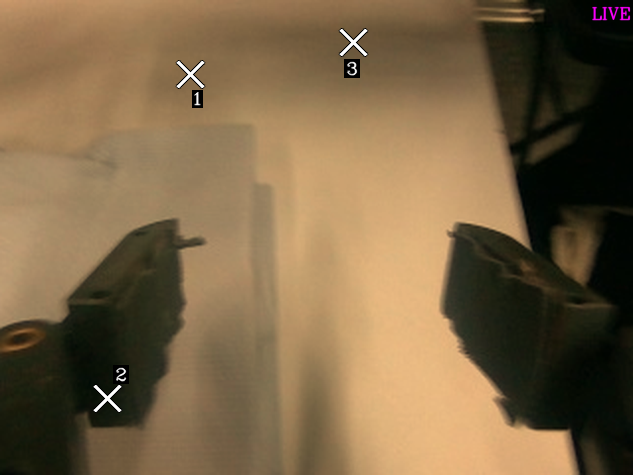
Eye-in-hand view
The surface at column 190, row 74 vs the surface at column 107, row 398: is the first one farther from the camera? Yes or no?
Yes.
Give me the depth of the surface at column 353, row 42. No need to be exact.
The camera is 230 mm from the surface at column 353, row 42.
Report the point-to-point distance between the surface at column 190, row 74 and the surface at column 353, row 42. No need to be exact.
Roughly 87 mm.
